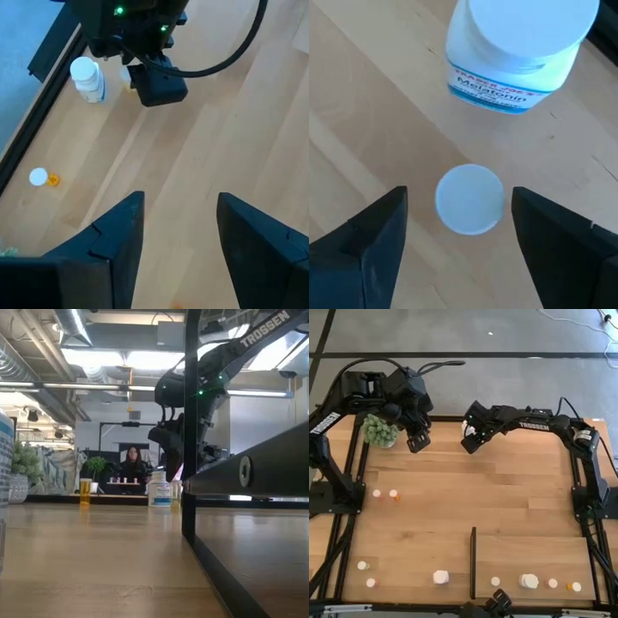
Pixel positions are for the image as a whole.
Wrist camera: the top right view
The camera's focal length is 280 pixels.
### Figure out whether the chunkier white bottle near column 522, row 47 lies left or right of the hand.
right

